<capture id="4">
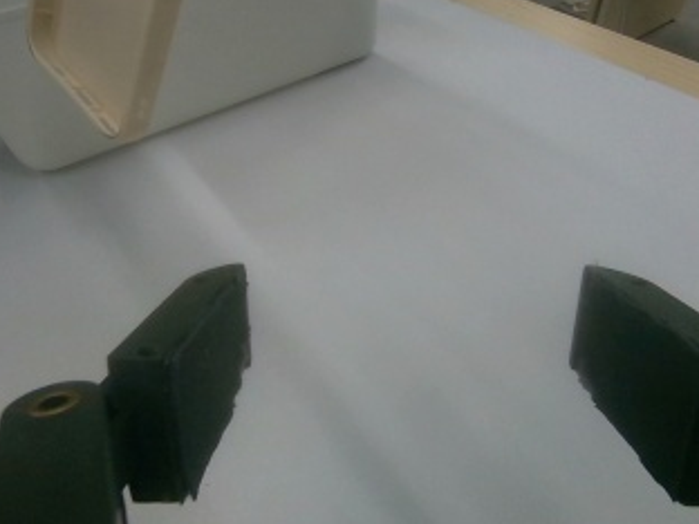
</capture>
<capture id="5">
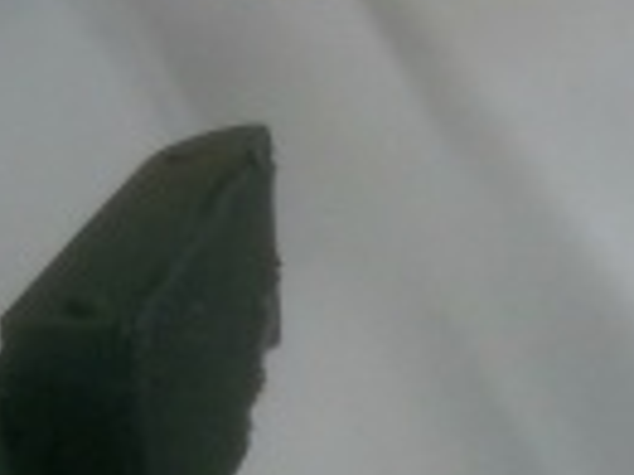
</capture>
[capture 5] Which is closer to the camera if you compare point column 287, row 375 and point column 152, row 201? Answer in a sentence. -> The nearer to the camera, of point column 287, row 375 and point column 152, row 201, is point column 152, row 201.
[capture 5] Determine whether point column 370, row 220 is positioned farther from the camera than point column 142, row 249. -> yes
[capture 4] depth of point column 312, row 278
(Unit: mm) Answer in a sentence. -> In camera coordinates, point column 312, row 278 has a depth of 240 mm.
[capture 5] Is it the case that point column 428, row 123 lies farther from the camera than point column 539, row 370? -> yes
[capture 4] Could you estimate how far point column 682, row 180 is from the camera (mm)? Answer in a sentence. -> Looking through the camera, point column 682, row 180 is about 270 mm away.
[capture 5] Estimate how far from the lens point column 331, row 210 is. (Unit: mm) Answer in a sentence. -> Point column 331, row 210 sits 212 mm from the camera.
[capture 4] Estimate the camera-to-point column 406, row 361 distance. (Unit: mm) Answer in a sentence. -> Point column 406, row 361 has a depth from the camera of 206 mm.
